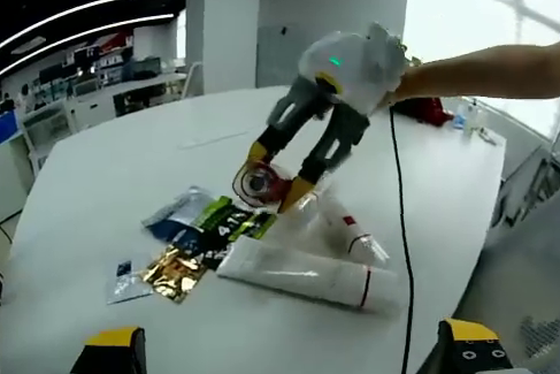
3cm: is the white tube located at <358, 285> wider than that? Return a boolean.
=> true
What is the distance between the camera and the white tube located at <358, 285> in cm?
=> 21.9cm
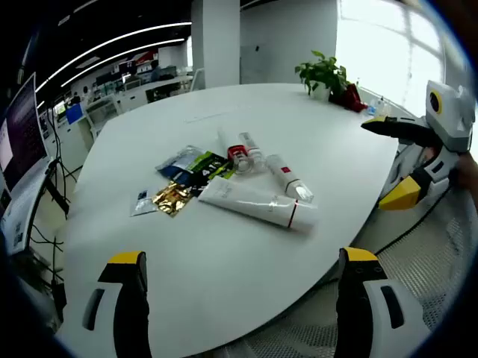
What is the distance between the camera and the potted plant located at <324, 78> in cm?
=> 72.6cm
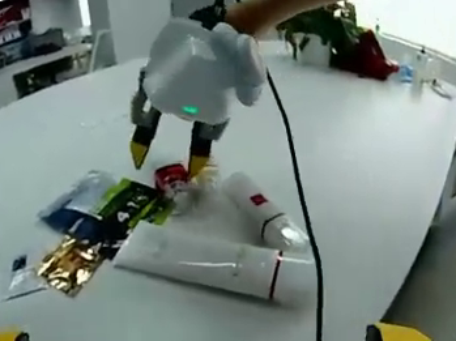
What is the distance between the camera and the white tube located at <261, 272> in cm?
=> 21.7cm
